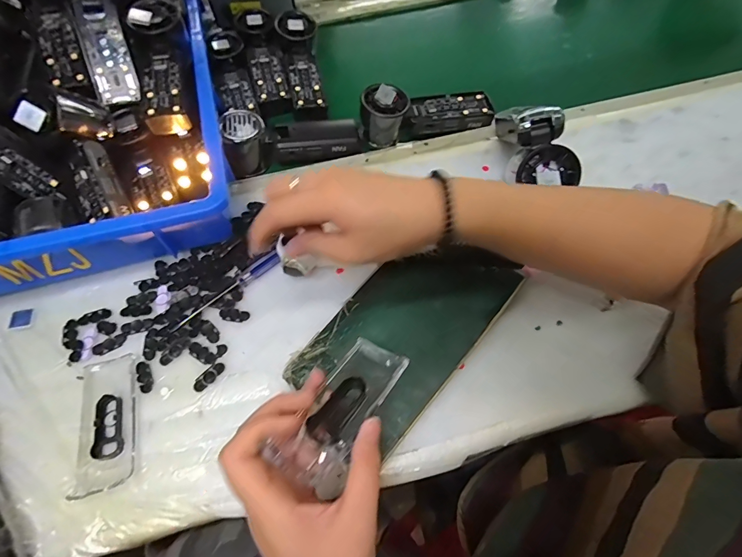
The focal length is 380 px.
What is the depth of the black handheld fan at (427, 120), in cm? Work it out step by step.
Opposite edges: (360, 120), (486, 94)
Actual size ≈ 15.4 cm
Size in the image = sqrt((486 - 360)^2 + (120 - 94)^2) = 129 px
Depth = focal length * actual size / size in the image = 380 * 15.4 / 129 = 45.4 cm
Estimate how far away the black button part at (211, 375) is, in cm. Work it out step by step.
Opposite edges: (194, 390), (223, 363)
Actual size ≈ 3.4 cm
Size in the image = sqrt((223 - 194)^2 + (390 - 363)^2) = 40 px
Depth = focal length * actual size / size in the image = 380 * 3.4 / 40 = 32.3 cm
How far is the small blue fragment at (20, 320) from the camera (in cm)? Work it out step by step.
Opposite edges: (10, 319), (32, 319)
Actual size ≈ 2.1 cm
Size in the image = 32 - 10 = 22 px
Depth = focal length * actual size / size in the image = 380 * 2.1 / 22 = 36.3 cm
